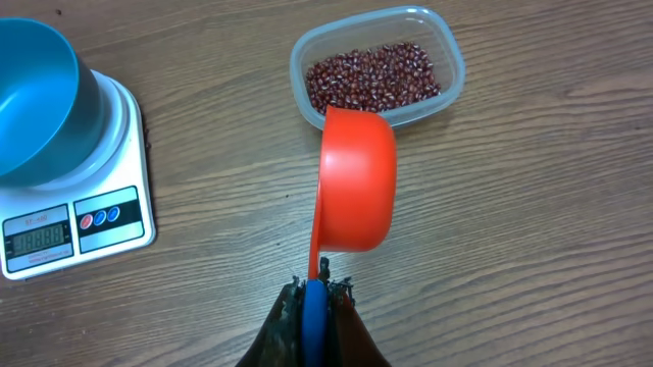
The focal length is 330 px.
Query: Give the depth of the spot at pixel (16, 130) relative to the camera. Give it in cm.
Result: 35.1
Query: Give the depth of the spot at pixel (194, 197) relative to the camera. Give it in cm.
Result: 36.0
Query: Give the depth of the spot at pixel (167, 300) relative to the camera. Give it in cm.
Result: 32.8
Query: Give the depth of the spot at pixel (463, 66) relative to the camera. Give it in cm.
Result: 30.3
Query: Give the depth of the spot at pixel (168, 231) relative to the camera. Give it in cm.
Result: 34.9
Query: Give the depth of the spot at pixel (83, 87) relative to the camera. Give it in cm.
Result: 29.4
